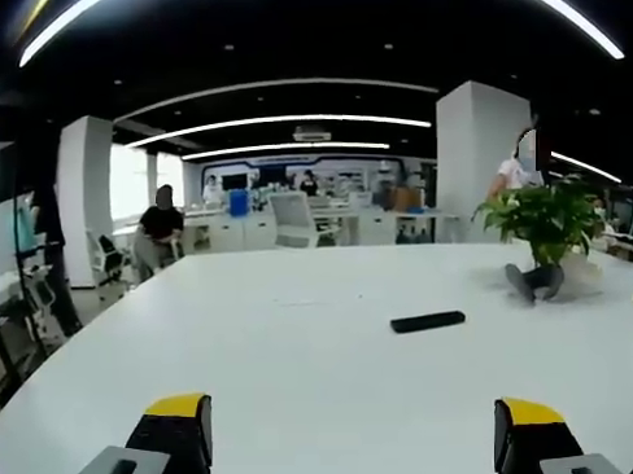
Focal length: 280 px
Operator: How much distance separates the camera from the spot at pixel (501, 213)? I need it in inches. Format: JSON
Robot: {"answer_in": 24.4}
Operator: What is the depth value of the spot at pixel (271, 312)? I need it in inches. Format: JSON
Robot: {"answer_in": 22.0}
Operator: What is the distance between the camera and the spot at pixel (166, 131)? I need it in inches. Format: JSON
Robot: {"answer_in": 169.6}
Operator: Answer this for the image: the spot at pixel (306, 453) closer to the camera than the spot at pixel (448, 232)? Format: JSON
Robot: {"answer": true}
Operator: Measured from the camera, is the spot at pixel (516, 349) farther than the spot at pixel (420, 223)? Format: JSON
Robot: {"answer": false}
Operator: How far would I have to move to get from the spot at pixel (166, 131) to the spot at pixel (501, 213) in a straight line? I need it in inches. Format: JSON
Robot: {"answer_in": 209.9}
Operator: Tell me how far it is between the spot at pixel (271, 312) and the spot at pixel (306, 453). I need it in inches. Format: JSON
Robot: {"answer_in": 14.3}
